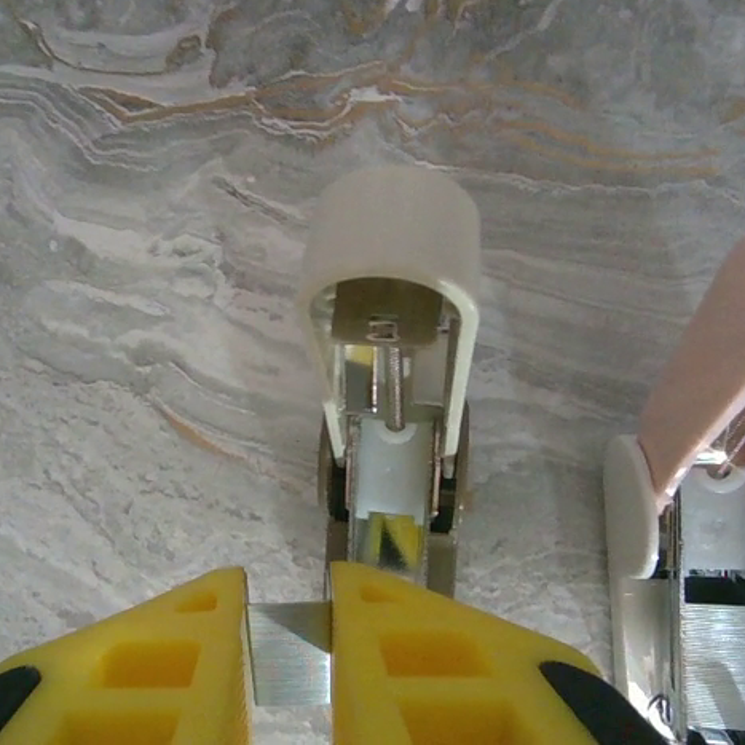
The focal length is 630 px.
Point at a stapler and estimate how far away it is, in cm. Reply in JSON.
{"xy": [388, 313], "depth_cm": 7.4}
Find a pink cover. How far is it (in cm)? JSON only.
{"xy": [736, 342], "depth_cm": 7.2}
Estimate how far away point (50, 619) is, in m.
0.16
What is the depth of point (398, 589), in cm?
8.2
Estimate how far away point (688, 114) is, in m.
0.12
